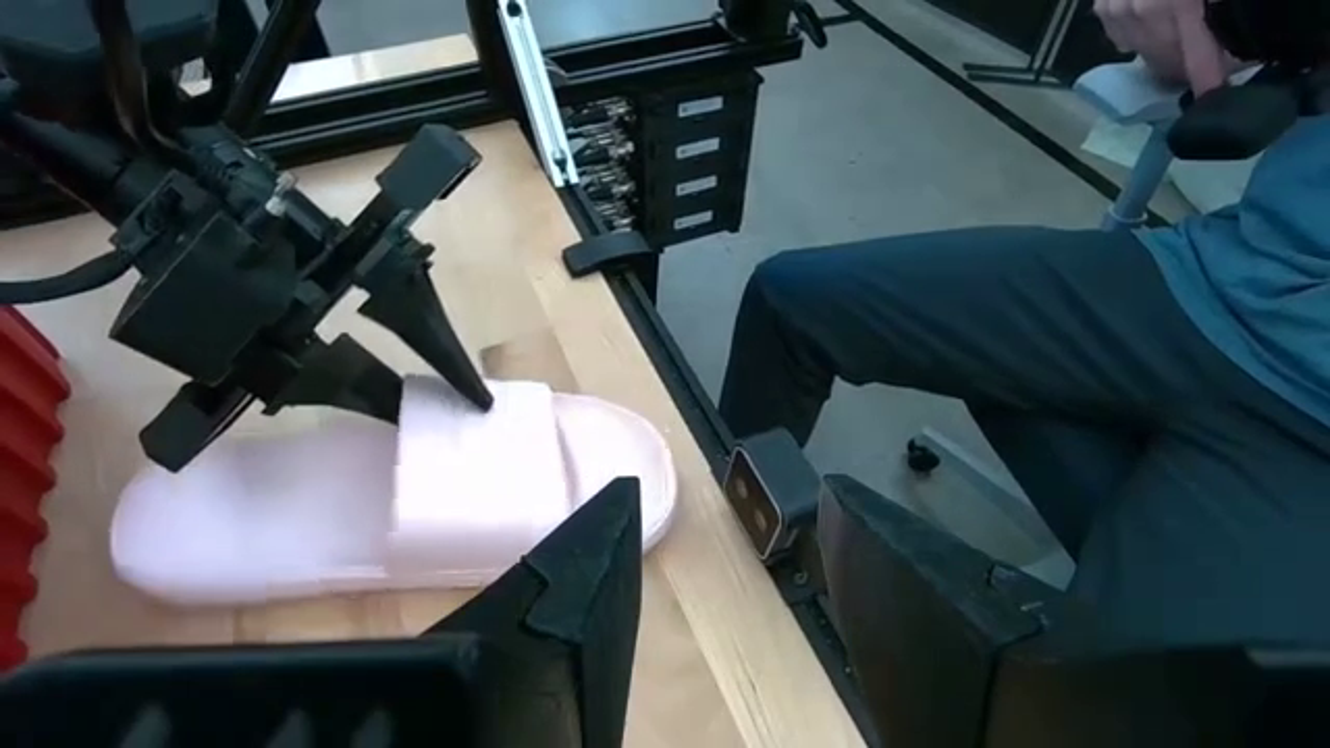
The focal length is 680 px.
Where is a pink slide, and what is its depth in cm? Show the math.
Pixel: (362, 505)
Edge pixels: (118, 507), (671, 465)
Size in pixels = sqrt((671 - 118)**2 + (507 - 465)**2) = 555 px
Physical size ~ 24.9 cm
Depth = focal length * physical size / size in pixels = 680 * 24.9 / 555 = 30.5 cm
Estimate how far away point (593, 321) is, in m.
0.417
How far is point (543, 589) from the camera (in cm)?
6.8
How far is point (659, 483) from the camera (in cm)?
32.0
